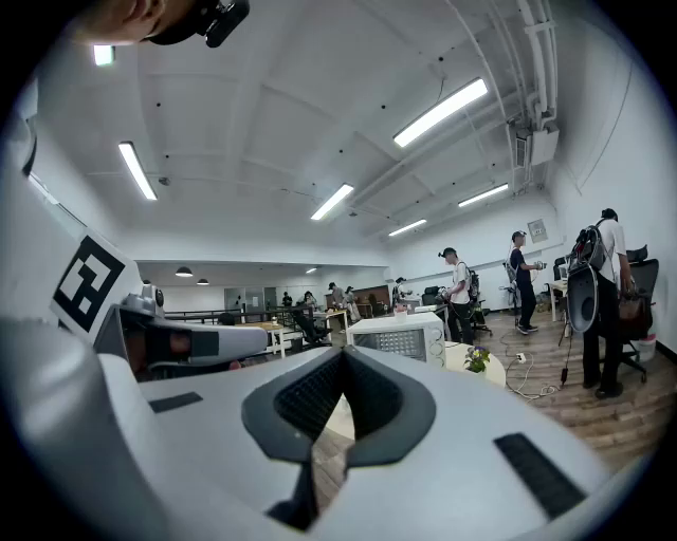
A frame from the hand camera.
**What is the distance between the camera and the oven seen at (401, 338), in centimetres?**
That's 83 cm.

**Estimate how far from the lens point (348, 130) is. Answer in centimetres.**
Roughly 206 cm from the viewpoint.

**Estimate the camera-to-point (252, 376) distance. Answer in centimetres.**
Roughly 6 cm from the viewpoint.

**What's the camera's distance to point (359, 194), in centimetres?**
Around 353 cm.

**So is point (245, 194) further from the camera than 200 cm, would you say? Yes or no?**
yes

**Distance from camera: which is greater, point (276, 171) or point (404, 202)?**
Point (404, 202) is the farther one.

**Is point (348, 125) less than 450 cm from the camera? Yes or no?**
yes

